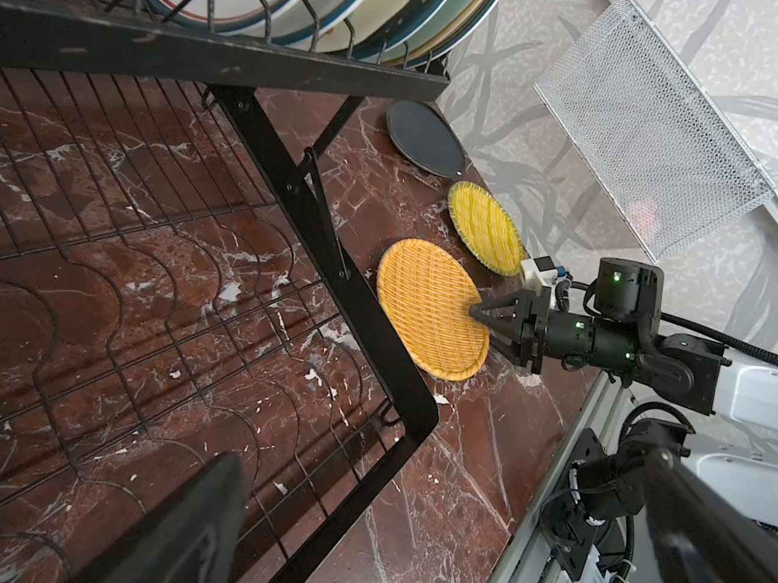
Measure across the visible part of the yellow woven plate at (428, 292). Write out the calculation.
Physical size ≈ 18.2 cm
Edges: (397, 242), (473, 373)
Apparent size = √((473 - 397)² + (373 - 242)²) = 151 px
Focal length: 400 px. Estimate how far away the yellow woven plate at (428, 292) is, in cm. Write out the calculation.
Depth = focal length × physical size / apparent size = 400 × 18.2 / 151 = 48.2 cm
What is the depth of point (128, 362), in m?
0.26
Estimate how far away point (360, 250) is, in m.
0.49
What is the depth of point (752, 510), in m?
0.40
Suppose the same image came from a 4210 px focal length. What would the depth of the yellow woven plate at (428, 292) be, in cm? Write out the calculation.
Depth = focal length × physical size / apparent size = 4210 × 18.2 / 151 = 507.4 cm
